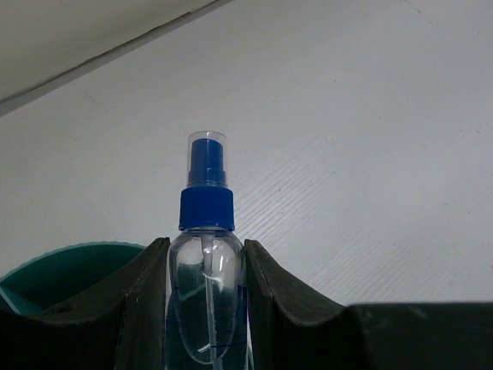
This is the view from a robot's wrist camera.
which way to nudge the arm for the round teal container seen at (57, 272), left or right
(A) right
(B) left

B

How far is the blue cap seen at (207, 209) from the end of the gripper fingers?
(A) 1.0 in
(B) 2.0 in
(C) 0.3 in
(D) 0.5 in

A

